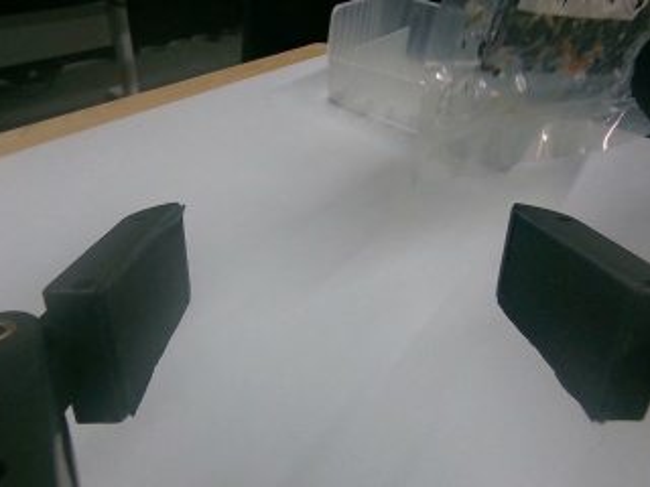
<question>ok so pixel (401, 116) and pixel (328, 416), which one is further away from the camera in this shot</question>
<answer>pixel (401, 116)</answer>
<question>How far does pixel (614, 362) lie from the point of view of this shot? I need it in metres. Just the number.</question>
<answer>0.08</answer>
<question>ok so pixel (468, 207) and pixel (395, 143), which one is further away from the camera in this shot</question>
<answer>pixel (395, 143)</answer>
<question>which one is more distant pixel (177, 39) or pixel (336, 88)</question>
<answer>pixel (177, 39)</answer>
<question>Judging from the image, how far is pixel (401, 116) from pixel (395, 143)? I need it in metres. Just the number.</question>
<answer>0.03</answer>
